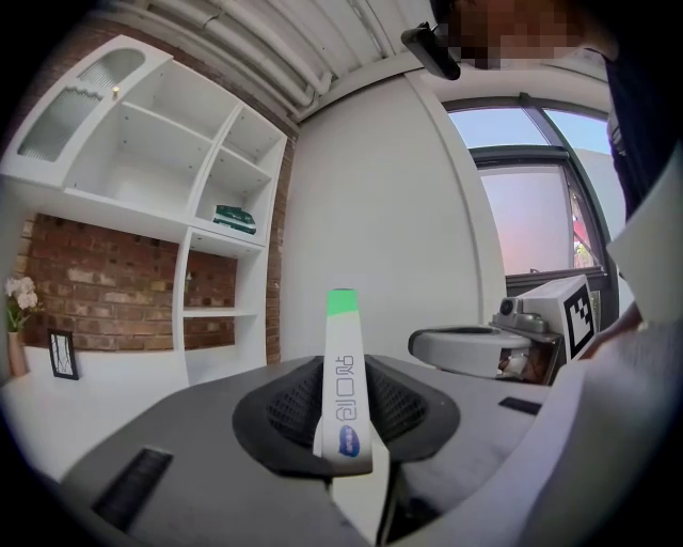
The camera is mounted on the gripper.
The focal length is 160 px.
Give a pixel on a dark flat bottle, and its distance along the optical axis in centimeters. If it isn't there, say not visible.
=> not visible
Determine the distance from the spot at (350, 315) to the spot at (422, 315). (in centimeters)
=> 59.4
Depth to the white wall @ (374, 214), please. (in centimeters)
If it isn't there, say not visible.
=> 76.5
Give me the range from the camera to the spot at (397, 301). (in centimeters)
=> 65.4
